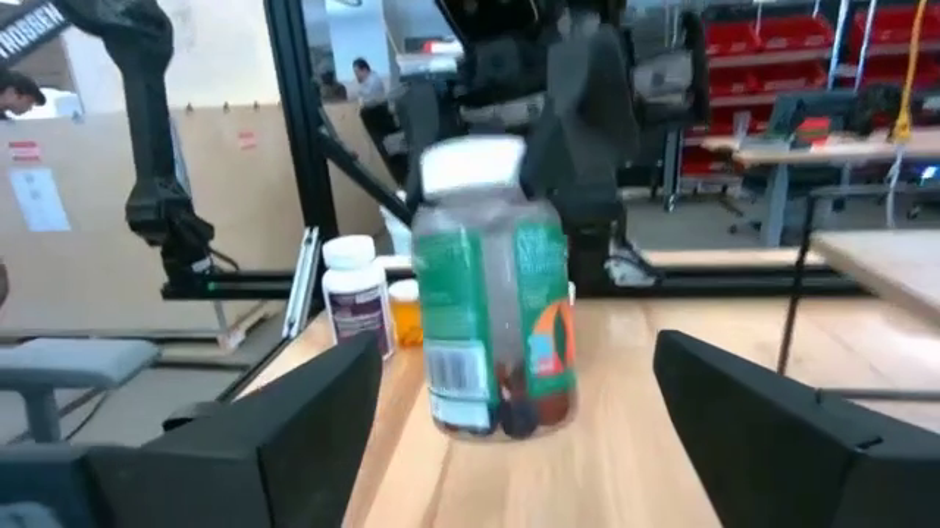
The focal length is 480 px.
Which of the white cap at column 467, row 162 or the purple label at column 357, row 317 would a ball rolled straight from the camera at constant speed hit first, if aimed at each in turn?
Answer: the white cap
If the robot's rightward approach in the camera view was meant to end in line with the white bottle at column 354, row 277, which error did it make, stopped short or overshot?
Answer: overshot
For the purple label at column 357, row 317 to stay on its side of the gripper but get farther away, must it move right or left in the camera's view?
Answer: left
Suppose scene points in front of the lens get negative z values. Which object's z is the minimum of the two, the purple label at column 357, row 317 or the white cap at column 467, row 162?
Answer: the purple label
